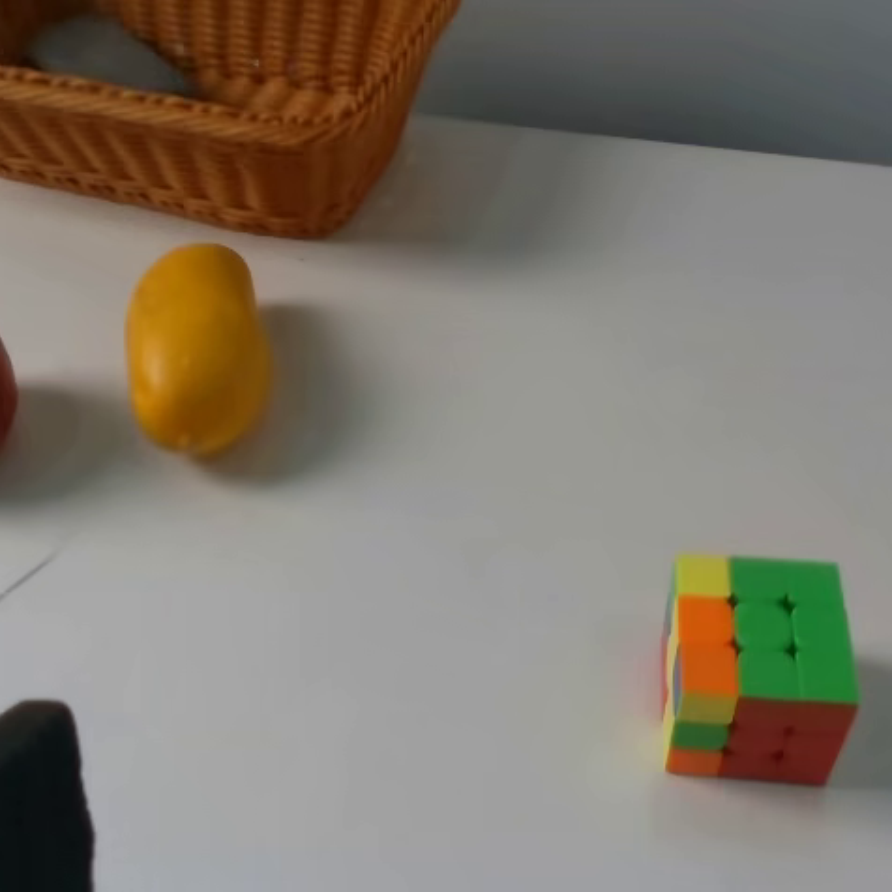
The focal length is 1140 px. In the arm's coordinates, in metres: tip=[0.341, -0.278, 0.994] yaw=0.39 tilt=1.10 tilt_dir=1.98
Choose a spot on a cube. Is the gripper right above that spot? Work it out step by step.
Cube: at (759, 681)
Spot straight below the gripper: below the picture
Offset right in the picture ≈ 0.074 m
Offset up in the picture ≈ 0.101 m
Picture right, in the arm's axes = (cos(yaw), sin(yaw)) = (cos(0.39), sin(0.39)) = (0.925, 0.380)
Picture up, in the arm's axes = (-sin(yaw), cos(yaw)) = (-0.380, 0.925)
Move = offset right × picture right + offset up × picture up = 0.074 × (0.925, 0.380) + 0.101 × (-0.380, 0.925) = (0.030, 0.122) m
Target = tip + move = (0.341, -0.278) + (0.030, 0.122) = (0.371, -0.156) m
Distance to move = √(0.030² + 0.122²) = 0.126 m
Lined up (within 0.02 m)? 0.126 ≥ 0.02, so no
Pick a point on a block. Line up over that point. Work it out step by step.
Block: at (705, 619)
Spot straight below the gripper: below the picture
Offset right in the picture ≈ 0.061 m
Offset up in the picture ≈ 0.120 m
Picture right, in the arm's axes = (cos(yaw), sin(yaw)) = (cos(0.39), sin(0.39)) = (0.925, 0.380)
Picture up, in the arm's axes = (-sin(yaw), cos(yaw)) = (-0.380, 0.925)
Move = offset right × picture right + offset up × picture up = 0.061 × (0.925, 0.380) + 0.120 × (-0.380, 0.925) = (0.011, 0.134) m
Target = tip + move = (0.341, -0.278) + (0.011, 0.134) = (0.352, -0.144) m
Distance to move = √(0.011² + 0.134²) = 0.134 m
Lined up already (within 0.02 m)? 0.134 ≥ 0.02, so no
